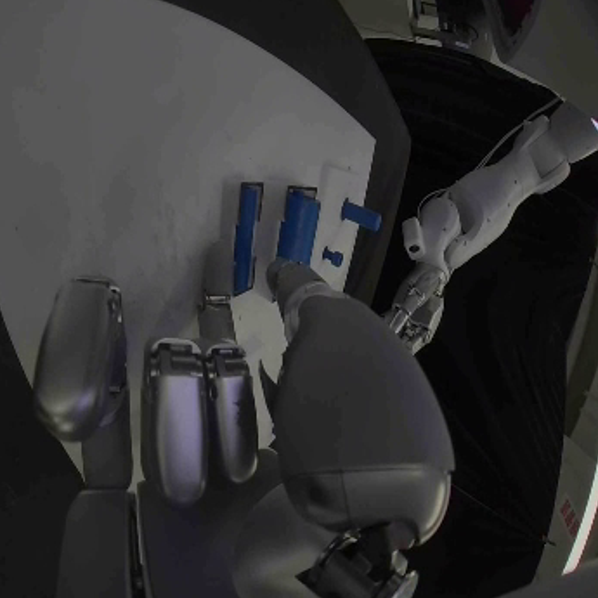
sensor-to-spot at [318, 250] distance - 9.5 in
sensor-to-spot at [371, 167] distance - 13.5 in
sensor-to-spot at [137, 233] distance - 3.4 in
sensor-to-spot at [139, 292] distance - 3.8 in
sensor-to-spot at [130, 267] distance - 3.5 in
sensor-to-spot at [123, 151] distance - 2.8 in
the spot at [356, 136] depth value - 10.1 in
